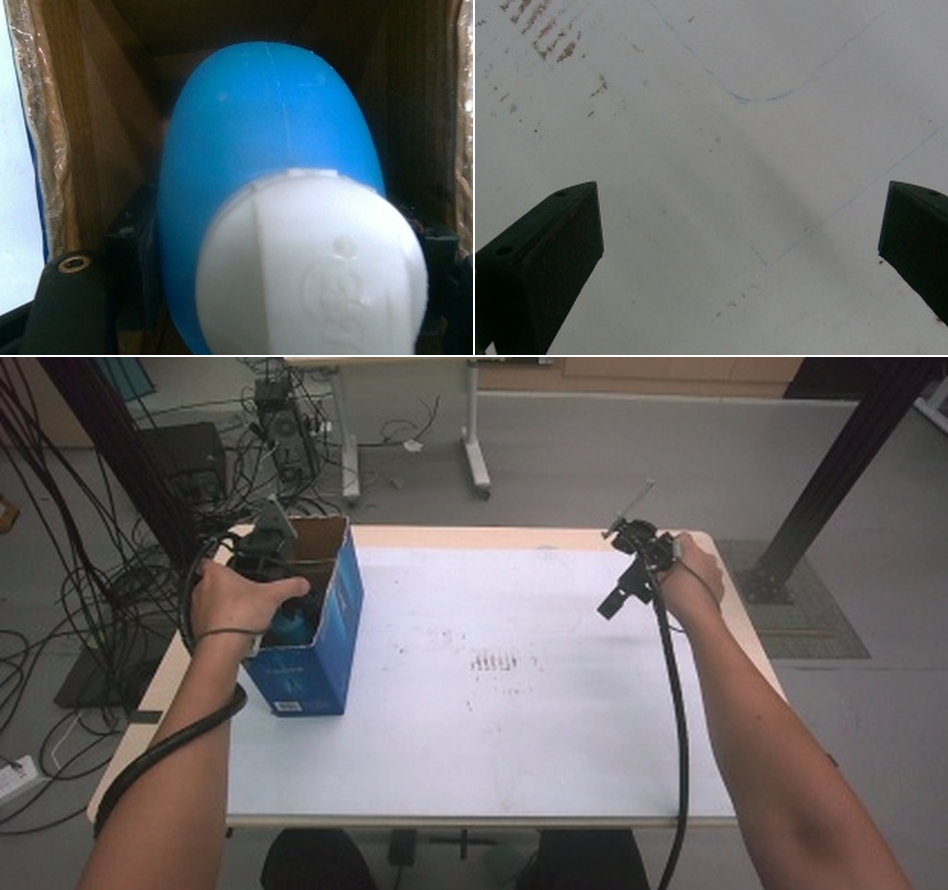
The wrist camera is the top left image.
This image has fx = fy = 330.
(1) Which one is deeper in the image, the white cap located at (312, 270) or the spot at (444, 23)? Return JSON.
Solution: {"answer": "spot at (444, 23)"}
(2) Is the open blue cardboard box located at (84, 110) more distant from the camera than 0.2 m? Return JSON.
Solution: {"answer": false}
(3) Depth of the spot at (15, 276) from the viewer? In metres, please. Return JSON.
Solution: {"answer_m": 0.244}
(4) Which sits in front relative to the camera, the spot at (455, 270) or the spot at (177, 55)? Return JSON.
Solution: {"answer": "spot at (455, 270)"}
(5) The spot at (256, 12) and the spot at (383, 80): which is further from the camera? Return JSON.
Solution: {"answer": "spot at (256, 12)"}
